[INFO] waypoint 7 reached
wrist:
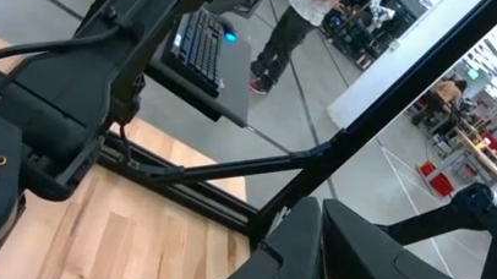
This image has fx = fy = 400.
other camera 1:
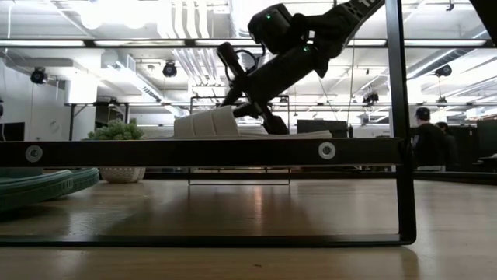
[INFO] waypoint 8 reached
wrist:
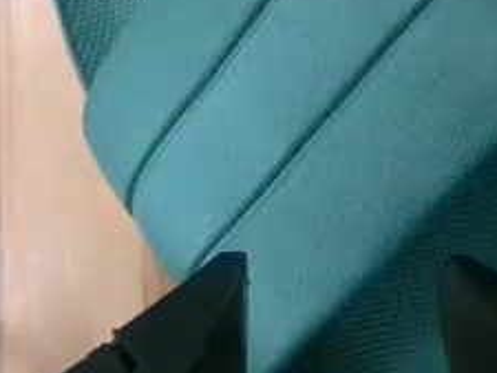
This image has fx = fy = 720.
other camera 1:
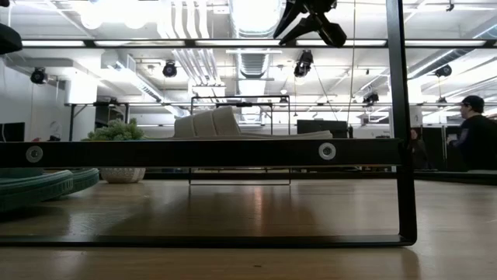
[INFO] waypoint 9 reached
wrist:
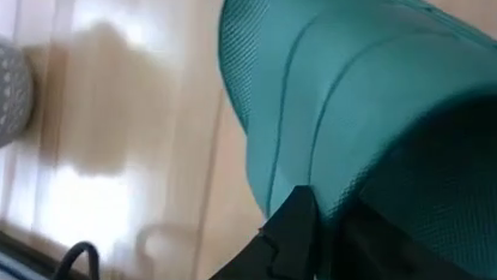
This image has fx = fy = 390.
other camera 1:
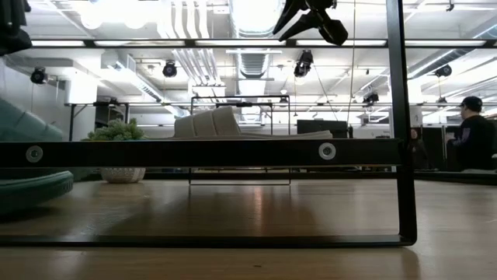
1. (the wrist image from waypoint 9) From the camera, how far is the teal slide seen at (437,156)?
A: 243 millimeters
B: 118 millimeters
B
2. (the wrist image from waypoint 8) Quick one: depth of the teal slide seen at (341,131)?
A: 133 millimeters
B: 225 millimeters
A
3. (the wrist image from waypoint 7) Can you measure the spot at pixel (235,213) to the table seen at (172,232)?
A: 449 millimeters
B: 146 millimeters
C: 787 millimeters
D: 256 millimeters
B
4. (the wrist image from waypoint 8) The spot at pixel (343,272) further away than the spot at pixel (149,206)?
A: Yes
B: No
B
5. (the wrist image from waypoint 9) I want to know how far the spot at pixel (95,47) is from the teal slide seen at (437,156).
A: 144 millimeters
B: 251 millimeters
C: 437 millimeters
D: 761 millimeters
B
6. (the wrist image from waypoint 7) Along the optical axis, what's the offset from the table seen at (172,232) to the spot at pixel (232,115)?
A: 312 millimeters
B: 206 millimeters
A
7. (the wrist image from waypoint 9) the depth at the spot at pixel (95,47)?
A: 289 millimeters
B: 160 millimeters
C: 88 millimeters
A
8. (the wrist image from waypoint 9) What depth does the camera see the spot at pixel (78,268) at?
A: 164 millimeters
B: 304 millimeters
B
